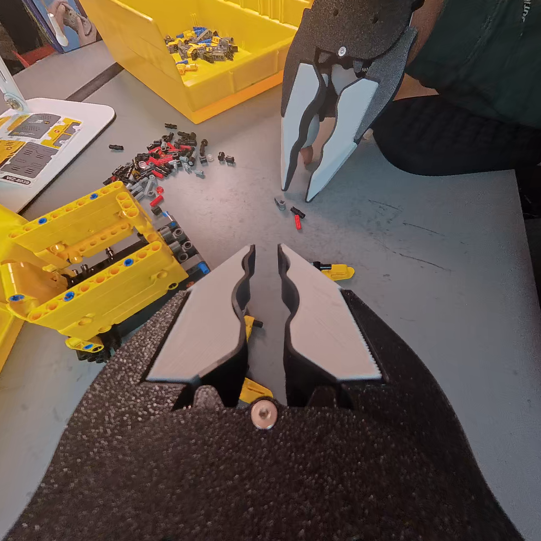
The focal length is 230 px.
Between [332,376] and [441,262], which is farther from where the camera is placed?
[441,262]

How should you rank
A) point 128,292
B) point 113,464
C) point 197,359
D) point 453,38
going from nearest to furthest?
point 113,464 → point 197,359 → point 128,292 → point 453,38

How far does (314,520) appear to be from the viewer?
3.8 cm

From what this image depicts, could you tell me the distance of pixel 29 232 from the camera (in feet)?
0.453

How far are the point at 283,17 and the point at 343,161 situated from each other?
0.290 meters

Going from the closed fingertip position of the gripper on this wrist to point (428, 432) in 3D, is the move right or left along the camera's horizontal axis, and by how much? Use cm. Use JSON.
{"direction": "right", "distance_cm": 3.7}

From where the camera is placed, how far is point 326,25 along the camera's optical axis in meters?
0.172

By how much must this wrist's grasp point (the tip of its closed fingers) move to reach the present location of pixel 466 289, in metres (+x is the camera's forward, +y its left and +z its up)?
(0.034, -0.161, -0.030)

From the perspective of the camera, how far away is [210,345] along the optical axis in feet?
0.238

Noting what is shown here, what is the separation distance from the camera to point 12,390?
0.532 ft

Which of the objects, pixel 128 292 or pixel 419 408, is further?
pixel 128 292

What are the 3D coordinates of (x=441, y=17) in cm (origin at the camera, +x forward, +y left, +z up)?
(20.0, -15.0, 22.3)

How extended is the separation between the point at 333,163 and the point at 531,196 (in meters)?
0.311

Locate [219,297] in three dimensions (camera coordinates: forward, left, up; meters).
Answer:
(0.092, 0.021, -0.011)

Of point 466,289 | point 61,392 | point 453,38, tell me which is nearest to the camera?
point 61,392

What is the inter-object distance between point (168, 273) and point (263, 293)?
0.077 metres

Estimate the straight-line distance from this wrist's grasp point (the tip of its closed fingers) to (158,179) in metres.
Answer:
0.190

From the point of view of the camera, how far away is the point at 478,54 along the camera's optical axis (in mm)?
216

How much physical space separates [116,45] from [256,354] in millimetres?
483

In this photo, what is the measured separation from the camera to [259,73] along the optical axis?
297 mm

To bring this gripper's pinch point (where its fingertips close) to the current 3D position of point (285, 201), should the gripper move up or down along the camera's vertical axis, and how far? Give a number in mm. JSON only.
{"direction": "up", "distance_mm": 59}

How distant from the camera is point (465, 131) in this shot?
0.248 m

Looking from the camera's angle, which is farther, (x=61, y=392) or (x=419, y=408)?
(x=61, y=392)

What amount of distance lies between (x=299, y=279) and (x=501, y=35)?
1.016ft

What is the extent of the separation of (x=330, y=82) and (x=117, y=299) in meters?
0.250

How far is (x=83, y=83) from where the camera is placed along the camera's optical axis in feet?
1.218

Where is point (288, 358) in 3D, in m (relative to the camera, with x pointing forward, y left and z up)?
(0.076, -0.006, -0.030)
